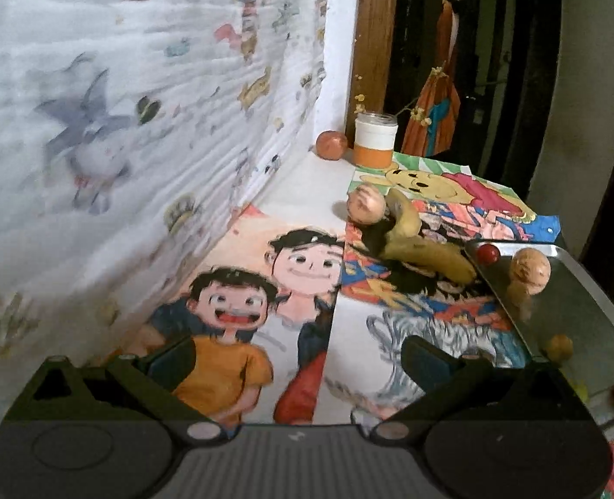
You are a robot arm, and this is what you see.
Prompt: how far apart the cartoon drawings at column 230, row 302 and the spot at pixel column 526, row 87
Use meters. A rough figure will do.
Response: 2.62 meters

Prompt: Give me the range from the camera to the cartoon drawings at column 230, row 302. Use meters. A rough figure will do.
Response: 0.26 meters

Prompt: Say the depth of the reddish apple at column 332, row 145. Use meters. A rough figure will do.
Response: 0.62 meters

Prompt: Is the round pale fruit at column 366, row 205 nearer than 0.2 meters to the camera or not? Answer yes or no.
Response: No

Prompt: Along the optical axis, what's the offset from the spot at pixel column 297, row 105 to the spot at pixel column 375, row 48, in meters? A rough figure will do.
Response: 0.17 meters

Prompt: Now determine: the spot at pixel column 526, row 87 or the spot at pixel column 132, row 331, which is farther from the camera?
Response: The spot at pixel column 526, row 87

